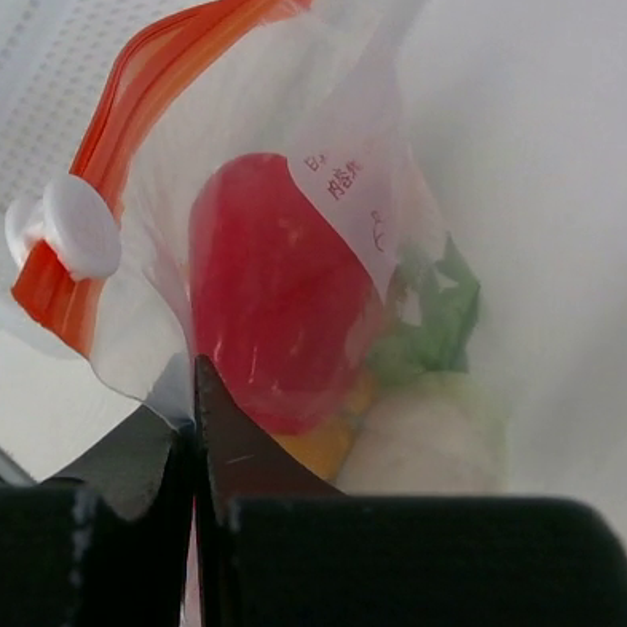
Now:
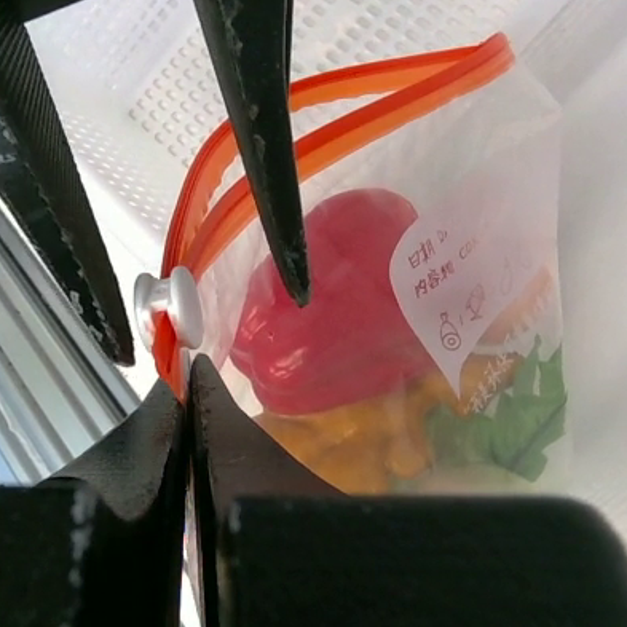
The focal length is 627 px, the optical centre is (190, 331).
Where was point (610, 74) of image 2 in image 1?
[398, 69]
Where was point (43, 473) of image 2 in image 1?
out of view
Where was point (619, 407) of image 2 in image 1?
[488, 366]
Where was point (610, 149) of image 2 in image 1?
[416, 133]
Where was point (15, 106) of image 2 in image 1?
moved
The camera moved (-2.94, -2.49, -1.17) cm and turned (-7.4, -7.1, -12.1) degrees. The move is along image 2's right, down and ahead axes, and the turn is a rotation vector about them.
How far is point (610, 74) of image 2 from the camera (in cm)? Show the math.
In image 1: (398, 69)
Lens distortion: too large to triangulate
Depth by eye ≈ 34.2 cm
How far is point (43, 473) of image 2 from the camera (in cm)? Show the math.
In image 1: out of view, so can't triangulate
Depth by eye ≈ 46.1 cm
